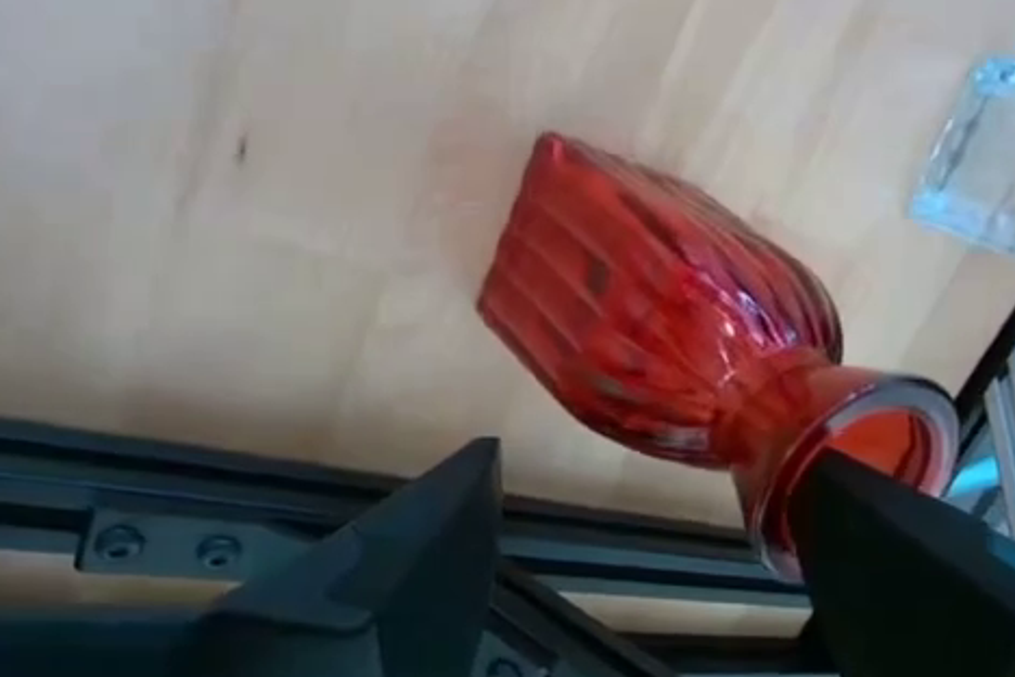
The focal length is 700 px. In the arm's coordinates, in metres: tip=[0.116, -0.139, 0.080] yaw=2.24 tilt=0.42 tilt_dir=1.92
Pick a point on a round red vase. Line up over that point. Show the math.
Round red vase: pixel (664, 317)
Spot straight below the gripper: (587, 400)
Error right in the image ≈ 0.011 m
Error up in the image ≈ 0.017 m
Image right, in the arm's axes = (cos(yaw), sin(yaw)) = (cos(2.24), sin(2.24)) = (-0.620, 0.784)
Image up, in the arm's axes = (-sin(yaw), cos(yaw)) = (-0.784, -0.620)
Move = error right × image right + error up × image up = 0.011 × (-0.620, 0.784) + 0.017 × (-0.784, -0.620) = (-0.020, -0.002) m
Target = tip + move = (0.116, -0.139) + (-0.020, -0.002) = (0.096, -0.141) m
Length of the move = √((-0.020)² + (-0.002)²) = 0.02010 m
Lined up before the move (within 0.02 m)? 0.02010 ≥ 0.02, so no
